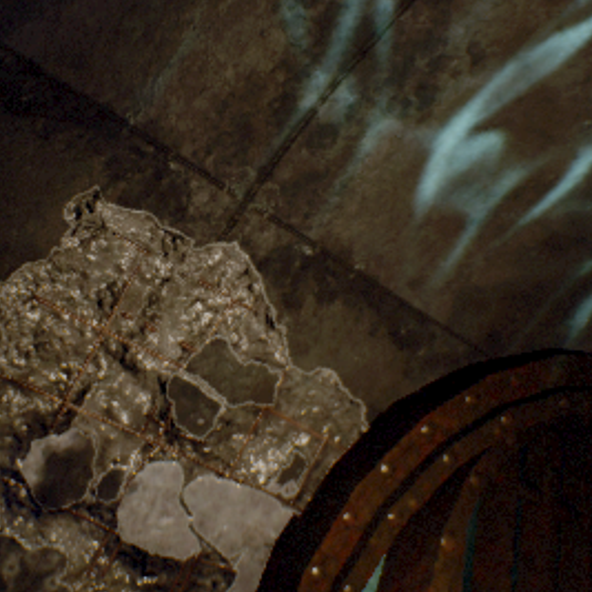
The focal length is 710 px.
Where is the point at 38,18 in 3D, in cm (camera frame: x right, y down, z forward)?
(-88, -95, 225)

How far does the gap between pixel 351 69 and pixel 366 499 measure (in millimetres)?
1783

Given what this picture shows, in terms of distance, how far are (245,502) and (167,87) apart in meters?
1.79

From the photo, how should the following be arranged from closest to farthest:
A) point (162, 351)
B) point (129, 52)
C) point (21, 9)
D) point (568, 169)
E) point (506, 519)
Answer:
point (21, 9)
point (129, 52)
point (162, 351)
point (568, 169)
point (506, 519)

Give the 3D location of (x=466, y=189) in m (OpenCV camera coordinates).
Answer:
(0.70, -0.46, 3.10)

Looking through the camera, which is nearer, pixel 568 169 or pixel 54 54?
pixel 54 54

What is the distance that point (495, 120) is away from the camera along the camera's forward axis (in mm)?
2915

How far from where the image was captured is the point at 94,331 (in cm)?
268

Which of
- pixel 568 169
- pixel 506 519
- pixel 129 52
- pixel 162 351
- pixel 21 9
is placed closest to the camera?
pixel 21 9

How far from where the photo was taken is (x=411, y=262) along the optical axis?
321cm

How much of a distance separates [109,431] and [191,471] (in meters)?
0.41

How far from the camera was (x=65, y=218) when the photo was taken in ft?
8.28

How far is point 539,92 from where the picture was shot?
9.36 ft

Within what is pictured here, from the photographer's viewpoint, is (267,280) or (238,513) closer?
(267,280)

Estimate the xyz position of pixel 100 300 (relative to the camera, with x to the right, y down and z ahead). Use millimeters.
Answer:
(-759, 12, 2667)

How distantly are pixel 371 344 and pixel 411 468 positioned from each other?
0.55 metres

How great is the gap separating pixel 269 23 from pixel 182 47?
0.32 meters

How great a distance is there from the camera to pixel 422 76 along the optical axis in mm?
2737

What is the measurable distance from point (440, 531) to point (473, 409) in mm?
578

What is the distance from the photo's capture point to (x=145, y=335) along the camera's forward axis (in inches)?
110

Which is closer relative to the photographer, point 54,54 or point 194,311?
point 54,54

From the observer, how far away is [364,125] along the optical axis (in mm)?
2815

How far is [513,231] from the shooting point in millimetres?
3279
